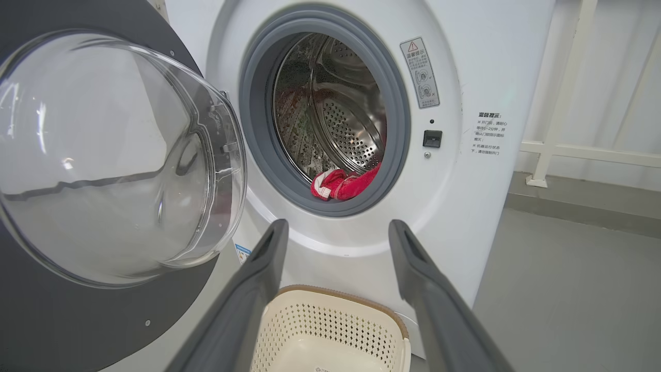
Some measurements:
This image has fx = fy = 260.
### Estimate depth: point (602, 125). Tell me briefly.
Point (602, 125) lies at roughly 0.953 m from the camera.

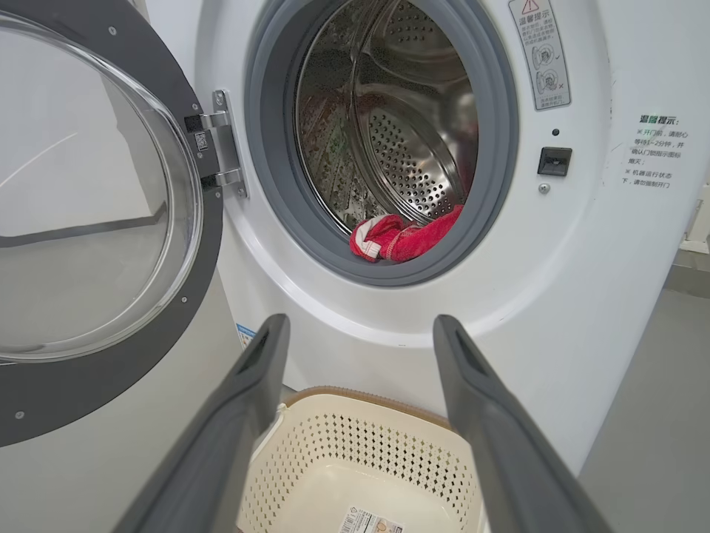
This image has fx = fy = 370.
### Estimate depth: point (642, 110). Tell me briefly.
Point (642, 110) lies at roughly 0.241 m from the camera.

